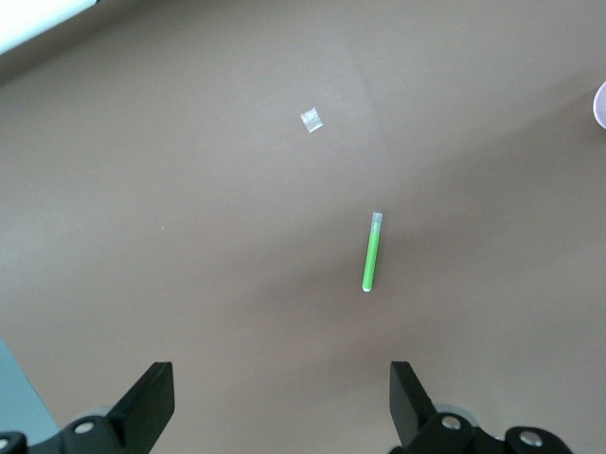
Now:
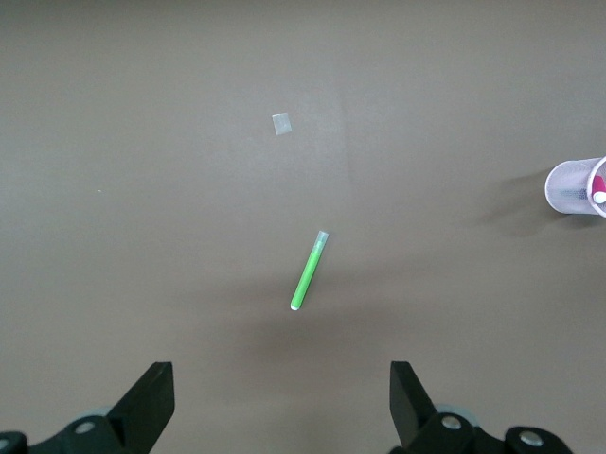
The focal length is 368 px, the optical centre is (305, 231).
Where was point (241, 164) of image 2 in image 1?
[283, 169]
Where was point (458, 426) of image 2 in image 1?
on the gripper
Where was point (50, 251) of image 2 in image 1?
[135, 291]
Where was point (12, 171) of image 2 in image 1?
[84, 231]
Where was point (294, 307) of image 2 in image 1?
[366, 289]
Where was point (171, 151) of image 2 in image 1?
[216, 175]
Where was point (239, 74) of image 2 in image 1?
[258, 83]
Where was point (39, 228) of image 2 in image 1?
[120, 274]
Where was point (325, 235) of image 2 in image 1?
[379, 215]
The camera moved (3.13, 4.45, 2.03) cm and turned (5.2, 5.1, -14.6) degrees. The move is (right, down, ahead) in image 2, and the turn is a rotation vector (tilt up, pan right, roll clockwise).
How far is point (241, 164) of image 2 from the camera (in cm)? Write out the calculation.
Match in image 1: (283, 169)
Lens distortion: small
With the camera's turn undone = (283, 169) rotated by (-5.2, -5.1, 14.6) degrees = (263, 195)
Shift in y = 195 - 164 = 31 px
Pixels from centre = 195 - 231 = -36 px
Depth = (focal length * move down - pixels from centre * move ahead) / shift = (368 * 4.45 - (-36) * 2.03) / 31 = (1637.6 - (-73.08)) / 31 = 1710.68 / 31 = 55.2 cm
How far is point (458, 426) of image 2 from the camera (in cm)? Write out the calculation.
Match in image 1: it moves with the camera, so can't triangulate
Depth ~ 10.2 cm
